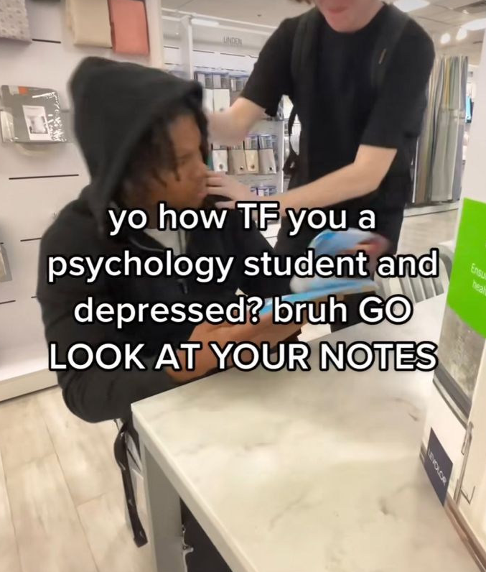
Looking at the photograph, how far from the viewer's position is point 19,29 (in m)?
1.27

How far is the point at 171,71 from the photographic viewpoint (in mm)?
638

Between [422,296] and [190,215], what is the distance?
2.11 ft

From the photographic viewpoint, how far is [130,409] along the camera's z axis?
61cm

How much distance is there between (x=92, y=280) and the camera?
65 cm

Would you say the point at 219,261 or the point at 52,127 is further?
the point at 52,127

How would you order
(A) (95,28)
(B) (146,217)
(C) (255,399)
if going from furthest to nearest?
(A) (95,28)
(B) (146,217)
(C) (255,399)

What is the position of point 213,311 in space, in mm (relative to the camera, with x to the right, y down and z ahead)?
(-43, 37, 634)

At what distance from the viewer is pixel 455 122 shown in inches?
17.5

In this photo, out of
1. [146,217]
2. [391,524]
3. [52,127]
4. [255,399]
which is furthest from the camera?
[52,127]

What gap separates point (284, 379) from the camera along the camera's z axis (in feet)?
1.84

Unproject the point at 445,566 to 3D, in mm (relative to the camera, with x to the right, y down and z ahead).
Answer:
(151, 209, 325)

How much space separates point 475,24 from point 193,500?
483mm

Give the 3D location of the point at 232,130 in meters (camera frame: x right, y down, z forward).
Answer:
(-0.02, -0.24, 0.67)

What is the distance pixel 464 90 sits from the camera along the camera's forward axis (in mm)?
401

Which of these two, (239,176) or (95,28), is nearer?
(239,176)

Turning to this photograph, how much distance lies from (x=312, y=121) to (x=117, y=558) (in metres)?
1.04

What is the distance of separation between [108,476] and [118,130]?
42.0 inches

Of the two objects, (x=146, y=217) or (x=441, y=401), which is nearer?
(x=441, y=401)

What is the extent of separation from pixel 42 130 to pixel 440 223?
1.30 meters

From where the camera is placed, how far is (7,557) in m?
1.02

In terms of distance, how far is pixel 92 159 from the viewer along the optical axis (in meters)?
0.55

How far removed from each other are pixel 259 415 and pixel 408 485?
17cm
